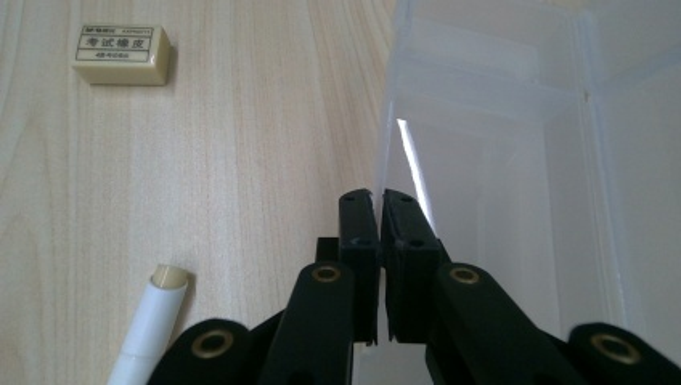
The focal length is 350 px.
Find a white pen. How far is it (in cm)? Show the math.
Position in the image: (151, 320)
Opposite edges: (133, 321), (168, 335)
Size in the image = sqrt((168 - 133)^2 + (335 - 321)^2) = 38 px
Physical size: about 1.2 cm
Depth = focal length * physical size / size in the image = 350 * 1.2 / 38 = 11.1 cm
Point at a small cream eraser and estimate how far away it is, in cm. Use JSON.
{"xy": [122, 53], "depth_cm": 14.0}
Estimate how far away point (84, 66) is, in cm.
13.8
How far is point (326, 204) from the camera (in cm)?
14.1
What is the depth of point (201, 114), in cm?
14.8
